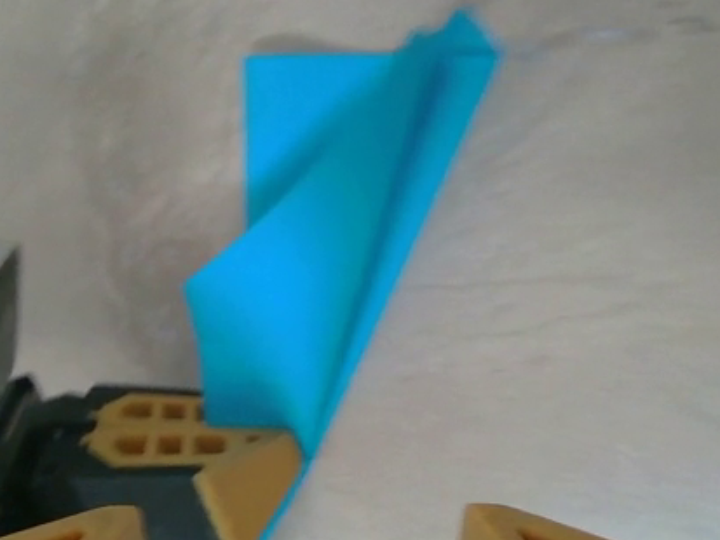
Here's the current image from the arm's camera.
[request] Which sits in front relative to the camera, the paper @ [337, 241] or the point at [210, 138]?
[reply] It's the paper @ [337, 241].
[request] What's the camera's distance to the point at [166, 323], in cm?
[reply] The depth is 26.6 centimeters.
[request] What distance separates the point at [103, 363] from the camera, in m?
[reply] I'd say 0.308 meters.
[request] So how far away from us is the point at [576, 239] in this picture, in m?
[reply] I'd say 0.153 meters.
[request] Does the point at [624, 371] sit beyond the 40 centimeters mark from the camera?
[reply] no
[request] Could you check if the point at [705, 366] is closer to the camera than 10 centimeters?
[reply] no
